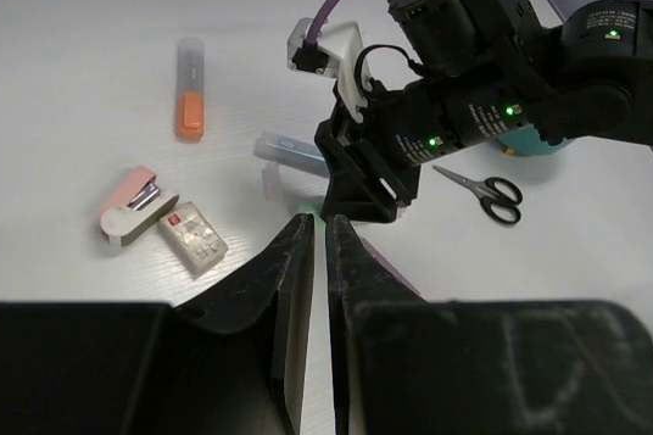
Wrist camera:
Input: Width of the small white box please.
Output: about 33mm
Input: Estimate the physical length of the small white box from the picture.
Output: about 56mm
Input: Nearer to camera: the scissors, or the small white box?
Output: the small white box
